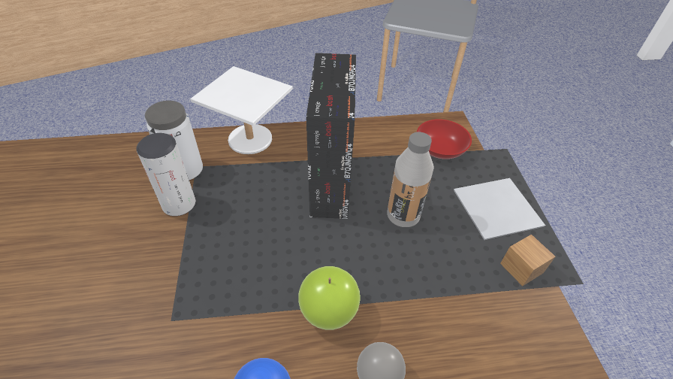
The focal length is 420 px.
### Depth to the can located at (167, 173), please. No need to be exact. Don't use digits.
sixty centimetres

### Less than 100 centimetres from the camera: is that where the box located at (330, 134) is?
yes

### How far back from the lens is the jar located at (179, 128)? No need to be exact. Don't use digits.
sixty-five centimetres

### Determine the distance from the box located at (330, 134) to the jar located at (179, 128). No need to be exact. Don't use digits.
twenty-six centimetres

